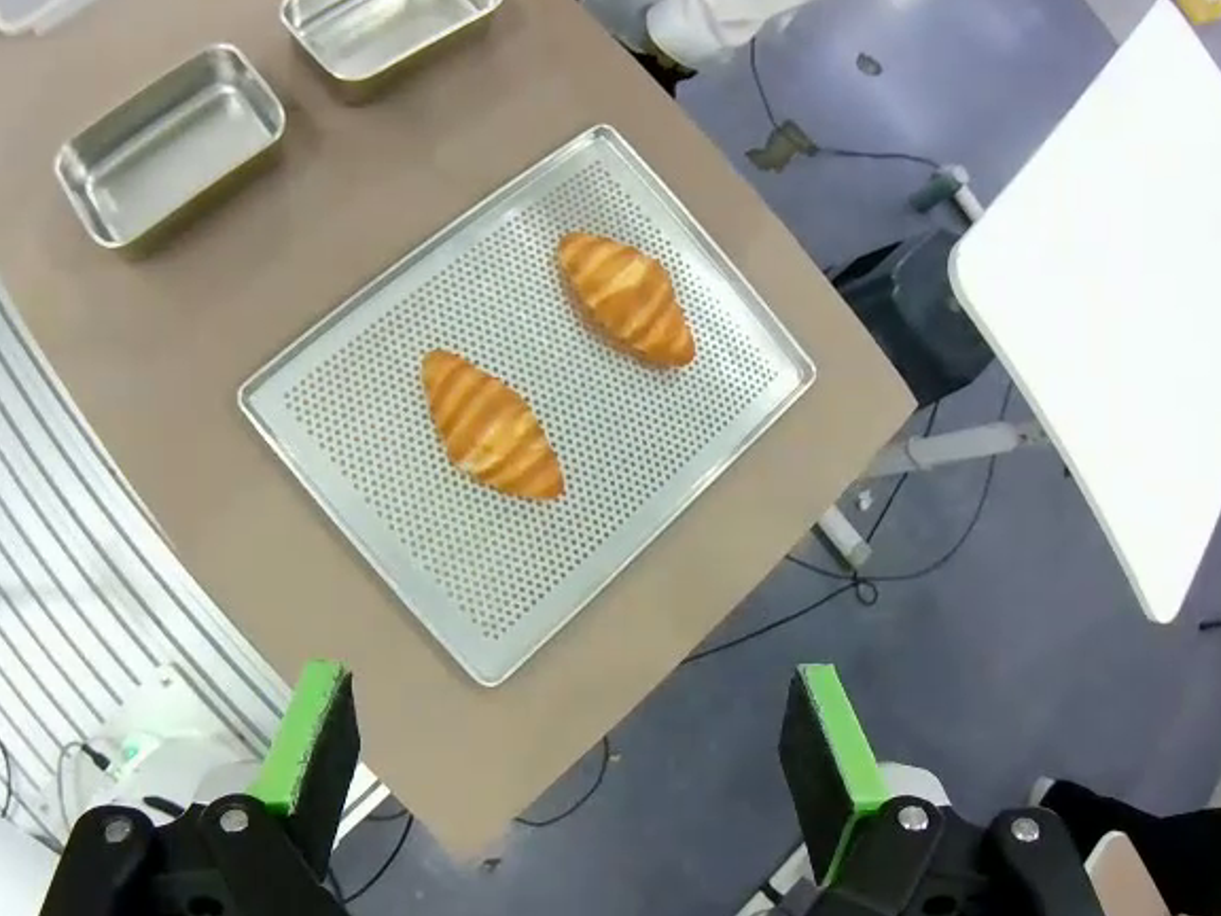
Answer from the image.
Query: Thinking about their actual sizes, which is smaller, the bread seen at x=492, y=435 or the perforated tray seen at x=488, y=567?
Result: the bread
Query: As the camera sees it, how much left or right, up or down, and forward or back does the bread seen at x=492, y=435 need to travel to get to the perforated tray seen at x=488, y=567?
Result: left 0.7 cm, down 10.2 cm, forward 3.4 cm
